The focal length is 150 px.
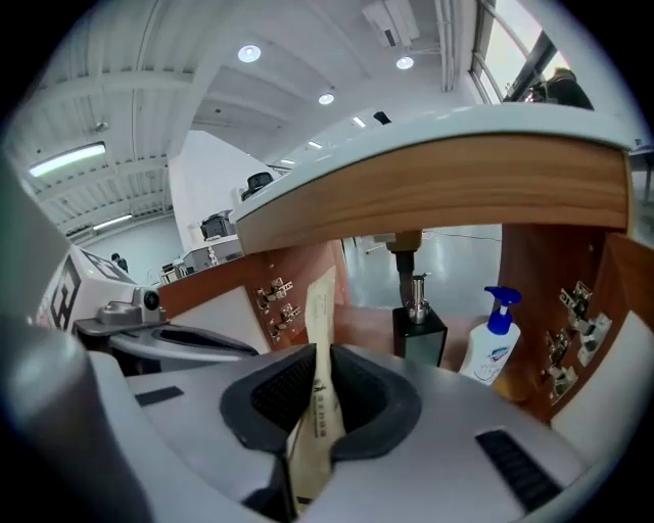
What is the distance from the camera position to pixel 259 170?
383.4 centimetres

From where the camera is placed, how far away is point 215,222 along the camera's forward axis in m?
2.08

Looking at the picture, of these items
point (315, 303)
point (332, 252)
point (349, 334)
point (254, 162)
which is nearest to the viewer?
point (315, 303)

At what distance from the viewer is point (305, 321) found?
429 mm

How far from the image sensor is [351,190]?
13.4cm

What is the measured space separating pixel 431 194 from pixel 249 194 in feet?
6.07

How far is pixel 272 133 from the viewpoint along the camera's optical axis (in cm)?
538.0

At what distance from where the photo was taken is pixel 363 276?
3.700 feet

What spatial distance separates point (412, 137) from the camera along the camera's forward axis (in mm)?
88

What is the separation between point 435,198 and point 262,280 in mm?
317

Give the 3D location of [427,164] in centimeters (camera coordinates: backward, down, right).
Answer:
(-9.2, -7.9, 7.7)

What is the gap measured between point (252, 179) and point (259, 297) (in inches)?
66.30

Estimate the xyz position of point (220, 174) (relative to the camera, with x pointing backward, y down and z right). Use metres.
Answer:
(-2.843, -2.182, -2.474)

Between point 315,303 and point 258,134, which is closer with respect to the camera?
point 315,303

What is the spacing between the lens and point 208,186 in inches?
102.42

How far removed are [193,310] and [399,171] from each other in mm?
329

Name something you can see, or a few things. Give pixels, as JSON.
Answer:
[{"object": "black pump dispenser", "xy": [416, 327]}, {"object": "packet", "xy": [319, 337]}]

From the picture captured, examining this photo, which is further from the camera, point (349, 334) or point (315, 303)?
point (349, 334)
